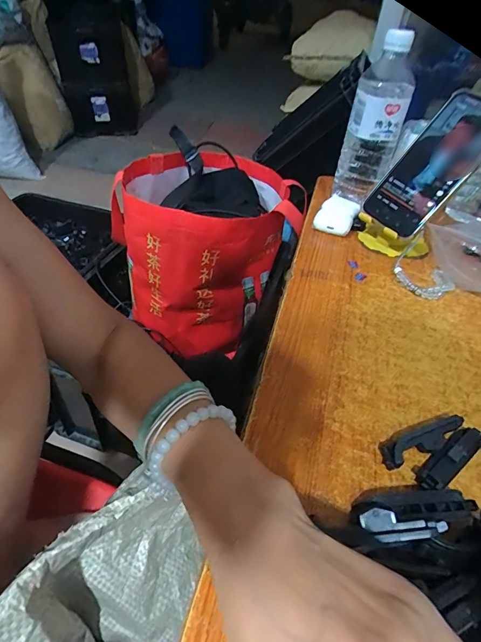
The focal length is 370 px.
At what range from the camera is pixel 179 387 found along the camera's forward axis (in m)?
0.24

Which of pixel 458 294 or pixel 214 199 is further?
pixel 214 199

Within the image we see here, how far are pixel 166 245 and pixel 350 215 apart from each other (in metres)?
0.28

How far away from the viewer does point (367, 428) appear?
0.28 metres

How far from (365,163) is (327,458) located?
40.0 centimetres

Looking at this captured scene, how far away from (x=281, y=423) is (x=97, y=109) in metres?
2.74

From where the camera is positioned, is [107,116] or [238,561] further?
[107,116]

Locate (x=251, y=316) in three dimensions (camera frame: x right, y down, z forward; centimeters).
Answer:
(2.1, -0.9, 70.4)

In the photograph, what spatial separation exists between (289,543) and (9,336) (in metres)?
0.15

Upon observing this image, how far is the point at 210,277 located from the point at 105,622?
443mm

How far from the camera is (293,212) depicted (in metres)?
0.59

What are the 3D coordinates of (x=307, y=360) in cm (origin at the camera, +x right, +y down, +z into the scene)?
(6.0, 3.5, 33.2)

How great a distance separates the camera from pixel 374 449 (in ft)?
0.89

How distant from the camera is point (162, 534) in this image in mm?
319

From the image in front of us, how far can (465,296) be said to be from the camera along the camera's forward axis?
43.0cm

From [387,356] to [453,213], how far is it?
1.298 ft

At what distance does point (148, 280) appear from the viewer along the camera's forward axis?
25.28 inches

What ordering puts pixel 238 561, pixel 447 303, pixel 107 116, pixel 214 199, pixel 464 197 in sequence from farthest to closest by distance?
1. pixel 107 116
2. pixel 214 199
3. pixel 464 197
4. pixel 447 303
5. pixel 238 561

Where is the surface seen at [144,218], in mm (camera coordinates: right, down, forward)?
(-146, -156, 563)

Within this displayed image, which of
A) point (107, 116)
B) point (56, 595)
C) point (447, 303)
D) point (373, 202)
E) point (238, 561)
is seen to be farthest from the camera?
point (107, 116)

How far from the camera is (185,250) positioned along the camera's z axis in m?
0.57

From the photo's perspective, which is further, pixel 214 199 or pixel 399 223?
pixel 214 199

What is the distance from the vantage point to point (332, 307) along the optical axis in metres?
0.39
